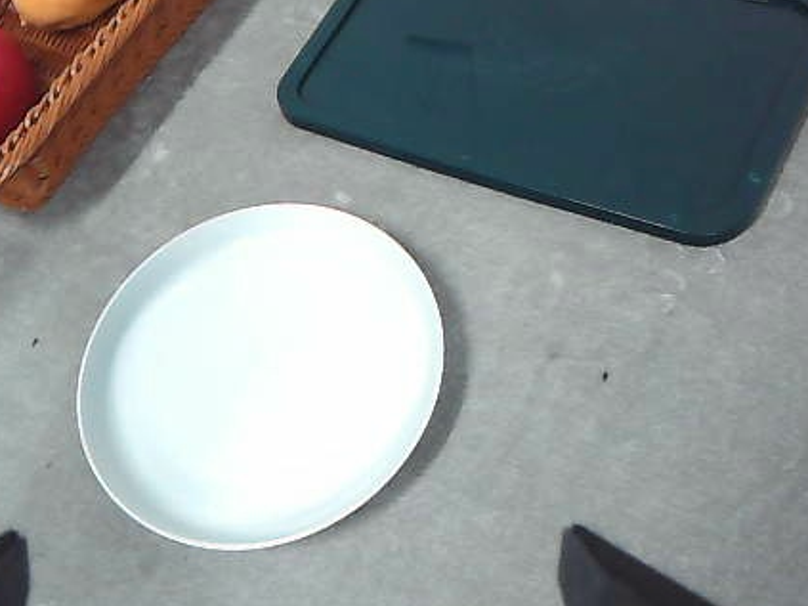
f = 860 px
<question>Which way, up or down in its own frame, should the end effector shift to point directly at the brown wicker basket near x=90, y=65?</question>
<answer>up</answer>
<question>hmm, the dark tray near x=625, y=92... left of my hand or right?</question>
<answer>right</answer>
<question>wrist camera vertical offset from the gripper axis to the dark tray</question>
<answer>up by 0.03 m</answer>
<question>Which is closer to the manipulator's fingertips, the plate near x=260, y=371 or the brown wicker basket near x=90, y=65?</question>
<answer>the plate</answer>
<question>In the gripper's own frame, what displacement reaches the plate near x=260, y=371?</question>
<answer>left by 0.02 m, then down by 0.09 m, then forward by 0.29 m</answer>
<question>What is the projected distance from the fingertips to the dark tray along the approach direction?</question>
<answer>about 0.36 m</answer>
